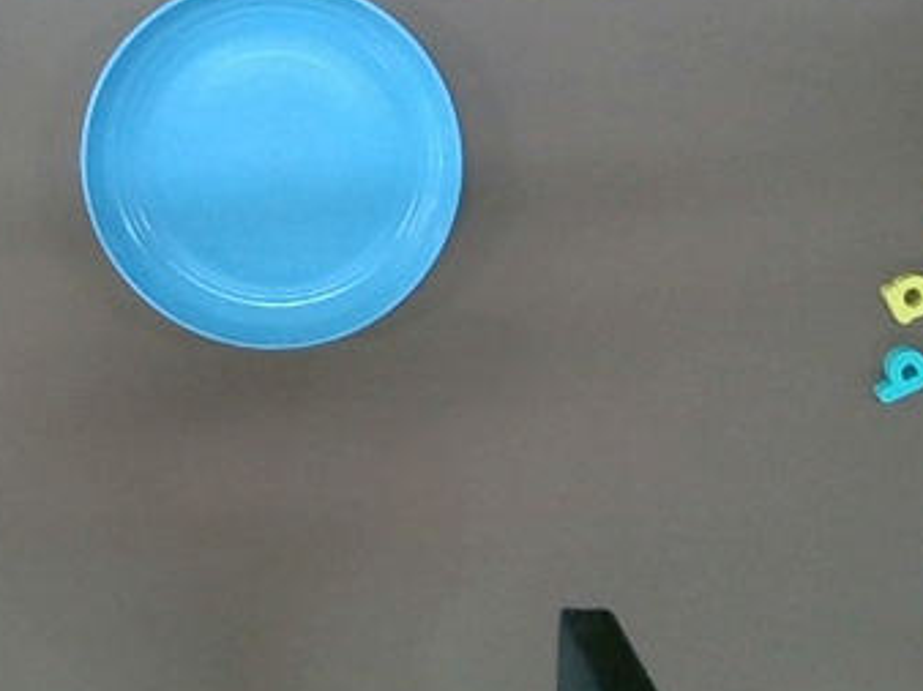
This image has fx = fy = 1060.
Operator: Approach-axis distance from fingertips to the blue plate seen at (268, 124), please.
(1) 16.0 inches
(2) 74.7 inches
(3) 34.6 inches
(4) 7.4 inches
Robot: (1) 16.0 inches
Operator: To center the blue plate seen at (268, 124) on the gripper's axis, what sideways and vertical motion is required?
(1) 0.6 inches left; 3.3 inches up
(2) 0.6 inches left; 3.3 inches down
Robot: (1) 0.6 inches left; 3.3 inches up
